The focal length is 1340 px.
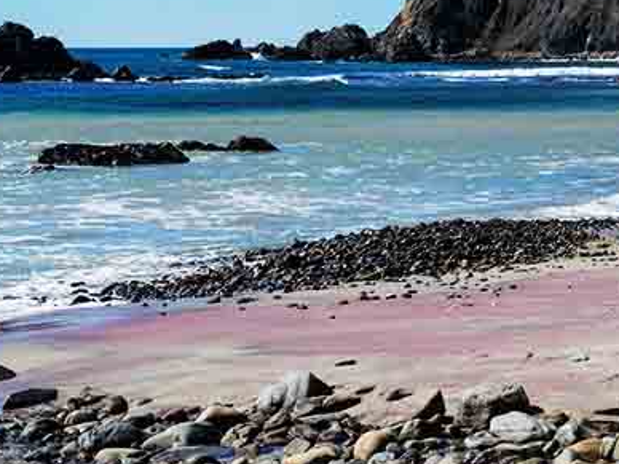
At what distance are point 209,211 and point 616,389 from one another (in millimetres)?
15950

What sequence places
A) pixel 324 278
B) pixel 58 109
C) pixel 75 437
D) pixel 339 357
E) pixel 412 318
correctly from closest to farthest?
pixel 75 437
pixel 339 357
pixel 412 318
pixel 324 278
pixel 58 109

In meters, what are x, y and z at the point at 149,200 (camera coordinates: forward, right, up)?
(26.15, -3.13, 0.62)

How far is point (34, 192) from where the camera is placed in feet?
92.3

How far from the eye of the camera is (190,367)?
10861 mm

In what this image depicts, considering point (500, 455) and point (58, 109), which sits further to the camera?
point (58, 109)

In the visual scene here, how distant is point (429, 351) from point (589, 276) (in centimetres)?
445

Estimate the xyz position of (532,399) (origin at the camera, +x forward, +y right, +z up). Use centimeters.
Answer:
(869, 144, -108)

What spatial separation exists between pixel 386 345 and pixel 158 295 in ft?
14.8

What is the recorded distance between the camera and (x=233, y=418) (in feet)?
29.3

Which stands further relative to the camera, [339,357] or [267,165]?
[267,165]

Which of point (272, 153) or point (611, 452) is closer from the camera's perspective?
point (611, 452)

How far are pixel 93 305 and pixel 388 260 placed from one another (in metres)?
3.97

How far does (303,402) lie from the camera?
29.8ft

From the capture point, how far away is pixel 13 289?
16.1m

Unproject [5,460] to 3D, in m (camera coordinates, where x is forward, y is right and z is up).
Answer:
(8.47, -1.91, -1.43)

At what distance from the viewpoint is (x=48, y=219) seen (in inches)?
908

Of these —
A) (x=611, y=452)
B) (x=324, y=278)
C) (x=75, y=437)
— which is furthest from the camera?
(x=324, y=278)

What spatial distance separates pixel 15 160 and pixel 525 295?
26169mm

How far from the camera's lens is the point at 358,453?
25.6ft

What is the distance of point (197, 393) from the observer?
9.93 meters

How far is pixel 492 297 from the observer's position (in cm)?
1362

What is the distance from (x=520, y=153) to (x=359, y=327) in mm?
24229
